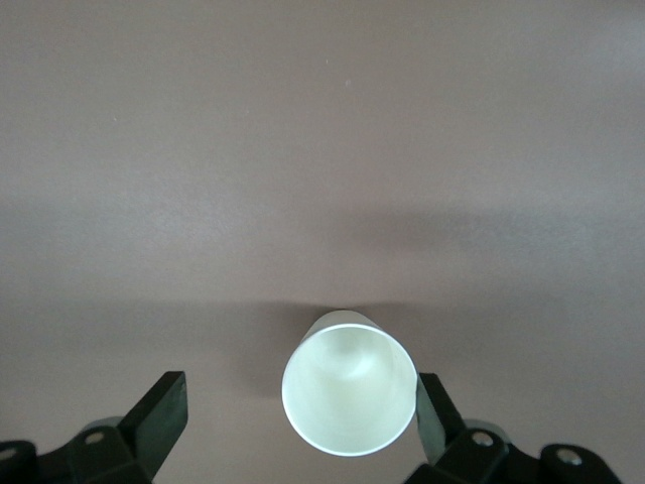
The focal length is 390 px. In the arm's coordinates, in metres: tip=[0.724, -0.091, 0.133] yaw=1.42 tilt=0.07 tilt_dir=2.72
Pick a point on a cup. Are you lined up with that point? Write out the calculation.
Cup: at (350, 377)
Going straight down, the gripper lands at: (309, 322)
Gap right in the image ≈ 0.031 m
Gap up in the image ≈ -0.043 m
Image right, in the arm's axes = (cos(yaw), sin(yaw)) = (cos(1.42), sin(1.42)) = (0.150, 0.989)
Image up, in the arm's axes = (-sin(yaw), cos(yaw)) = (-0.989, 0.150)
Move = gap right · image right + gap up · image up = 0.031 · (0.150, 0.989) + (-0.043) · (-0.989, 0.150) = (0.047, 0.024) m
New position = tip + move = (0.724, -0.091) + (0.047, 0.024) = (0.771, -0.067) m
Length of the move = √(0.047² + 0.024²) = 0.053 m
Lined up (within 0.02 m)? 0.053 ≥ 0.02, so no
